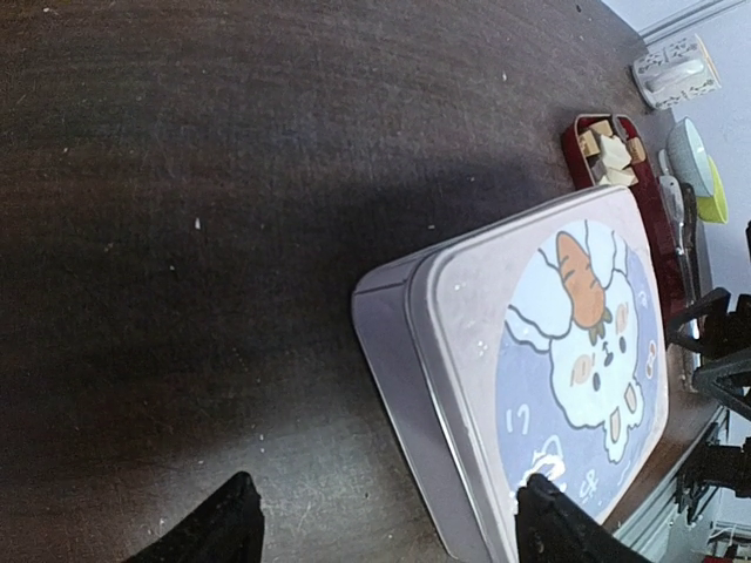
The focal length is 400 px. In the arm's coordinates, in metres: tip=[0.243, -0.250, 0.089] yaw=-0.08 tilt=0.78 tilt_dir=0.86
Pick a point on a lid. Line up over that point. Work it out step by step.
Lid: at (535, 321)
Where the gripper would land: (295, 441)
Offset right in the picture ≈ 0.082 m
Offset up in the picture ≈ 0.053 m
Picture right, in the arm's axes = (cos(yaw), sin(yaw)) = (cos(-0.08), sin(-0.08)) = (0.997, -0.080)
Picture up, in the arm's axes = (-sin(yaw), cos(yaw)) = (0.080, 0.997)
Move = offset right × picture right + offset up × picture up = 0.082 × (0.997, -0.080) + 0.053 × (0.080, 0.997) = (0.086, 0.046) m
Target = tip + move = (0.243, -0.250) + (0.086, 0.046) = (0.329, -0.204) m
Length of the move = √(0.086² + 0.046²) = 0.098 m
Lined up before the move (within 0.02 m)? 0.098 ≥ 0.02, so no
